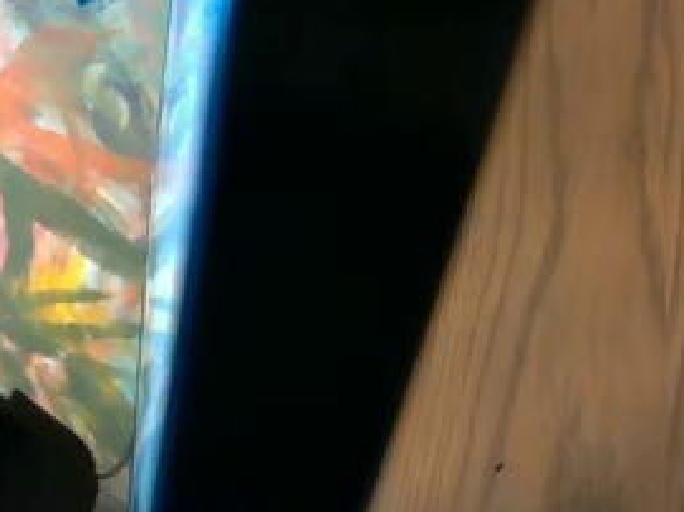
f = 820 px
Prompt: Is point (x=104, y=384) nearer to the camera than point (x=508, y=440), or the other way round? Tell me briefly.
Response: Point (x=508, y=440), it seems.

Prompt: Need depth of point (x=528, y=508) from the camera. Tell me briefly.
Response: It's roughly 333 millimetres from the lens.

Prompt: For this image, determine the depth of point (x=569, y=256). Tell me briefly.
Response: Roughly 423 millimetres.

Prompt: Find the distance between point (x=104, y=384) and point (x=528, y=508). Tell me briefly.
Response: Roughly 1151 millimetres.

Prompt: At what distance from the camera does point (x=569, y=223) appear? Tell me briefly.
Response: Around 440 millimetres.

